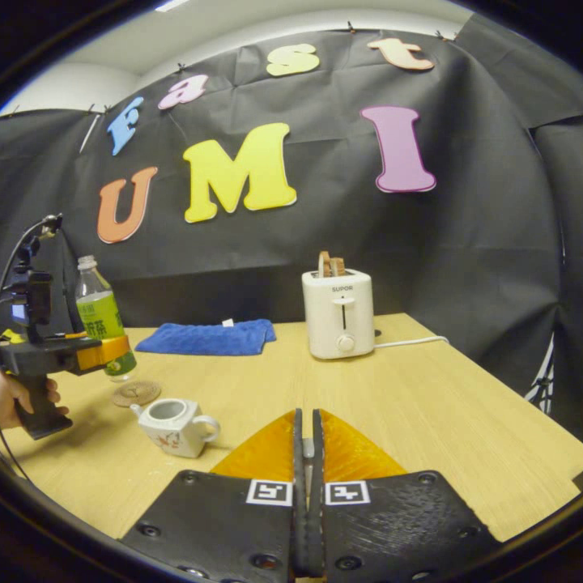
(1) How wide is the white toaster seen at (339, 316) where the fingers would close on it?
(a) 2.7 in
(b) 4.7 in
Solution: (b)
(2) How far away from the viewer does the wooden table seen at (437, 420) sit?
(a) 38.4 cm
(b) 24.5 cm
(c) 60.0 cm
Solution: (b)
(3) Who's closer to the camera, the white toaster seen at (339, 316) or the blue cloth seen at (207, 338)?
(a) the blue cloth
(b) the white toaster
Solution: (b)
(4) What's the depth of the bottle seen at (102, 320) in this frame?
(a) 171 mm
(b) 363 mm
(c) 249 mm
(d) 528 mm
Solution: (c)
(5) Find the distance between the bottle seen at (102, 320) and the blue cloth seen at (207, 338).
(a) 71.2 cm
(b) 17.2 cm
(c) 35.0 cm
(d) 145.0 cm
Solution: (c)
